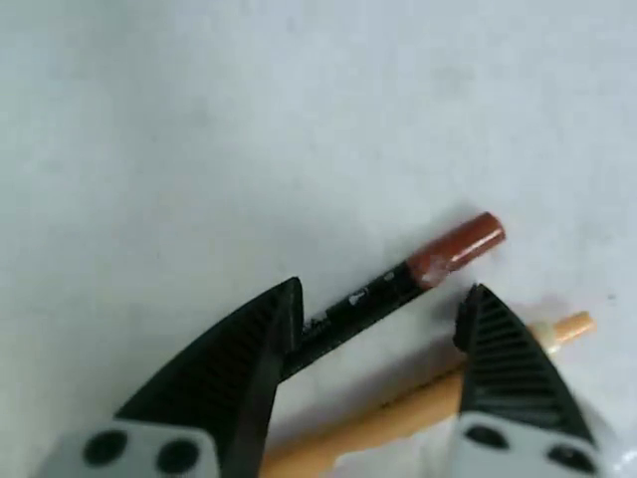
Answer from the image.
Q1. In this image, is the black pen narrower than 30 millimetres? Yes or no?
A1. yes

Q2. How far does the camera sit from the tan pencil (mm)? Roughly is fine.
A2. 137

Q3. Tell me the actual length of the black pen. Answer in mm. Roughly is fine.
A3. 76

